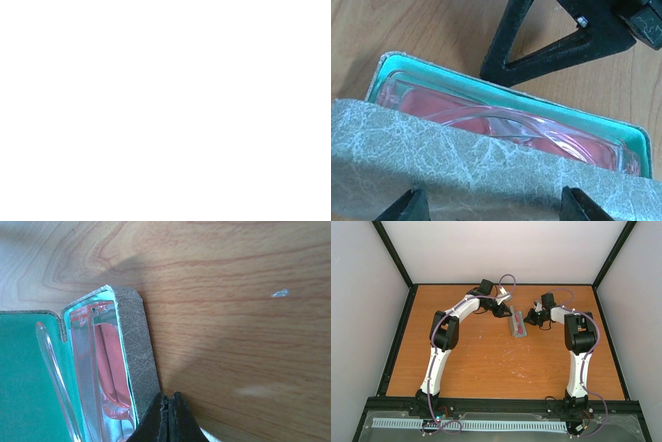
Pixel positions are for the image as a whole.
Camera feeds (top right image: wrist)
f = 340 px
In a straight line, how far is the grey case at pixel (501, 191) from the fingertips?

7 millimetres

